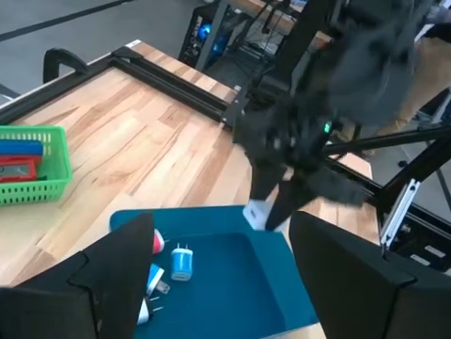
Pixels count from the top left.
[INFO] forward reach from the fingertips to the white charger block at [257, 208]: 26.1cm
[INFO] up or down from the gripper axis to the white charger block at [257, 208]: down
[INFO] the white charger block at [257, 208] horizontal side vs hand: right
